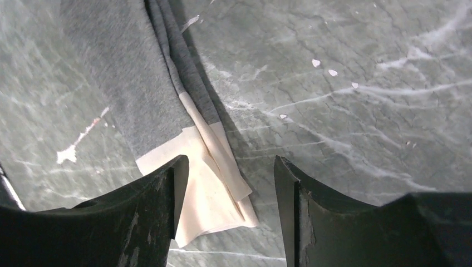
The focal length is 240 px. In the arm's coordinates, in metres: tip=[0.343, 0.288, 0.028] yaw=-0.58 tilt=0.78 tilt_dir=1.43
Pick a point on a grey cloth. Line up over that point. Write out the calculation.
Grey cloth: pixel (123, 33)
Spot straight below the gripper: (240, 156)
Offset right in the picture ≈ -0.093 m
Offset up in the picture ≈ 0.086 m
Picture right, in the arm's axes = (cos(yaw), sin(yaw)) = (cos(-0.58), sin(-0.58)) = (0.836, -0.548)
Picture up, in the arm's axes = (-sin(yaw), cos(yaw)) = (0.548, 0.836)
Move = offset right * picture right + offset up * picture up = -0.093 * (0.836, -0.548) + 0.086 * (0.548, 0.836) = (-0.031, 0.123) m
New position = tip + move = (0.343, 0.288) + (-0.031, 0.123) = (0.312, 0.411) m
Length of the move = sqrt((-0.031)^2 + 0.123^2) = 0.127 m
Lined up before moving (within 0.02 m)? 0.127 >= 0.02, so no
